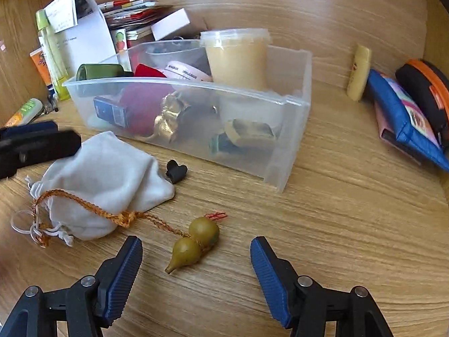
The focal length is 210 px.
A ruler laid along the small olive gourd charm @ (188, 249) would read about 0.040 m.
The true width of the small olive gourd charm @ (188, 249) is 0.016 m.
